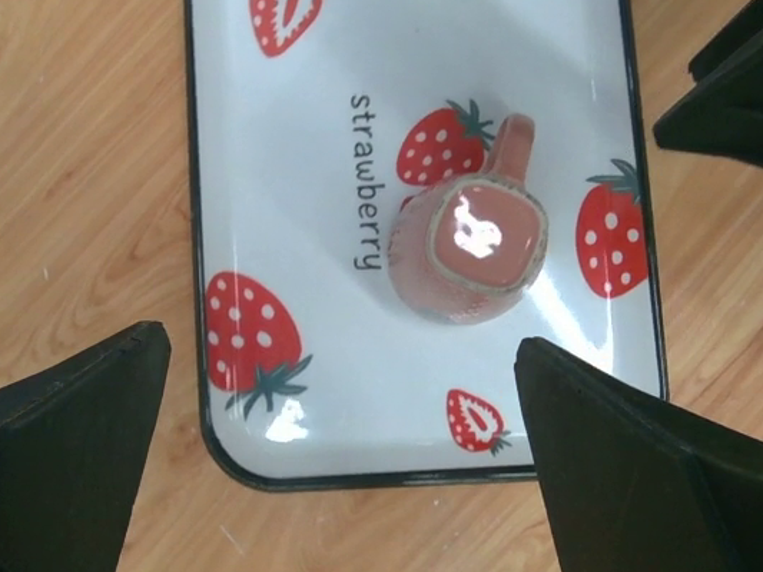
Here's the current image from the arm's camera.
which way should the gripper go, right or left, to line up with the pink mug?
right
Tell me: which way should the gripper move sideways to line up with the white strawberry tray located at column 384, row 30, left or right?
right
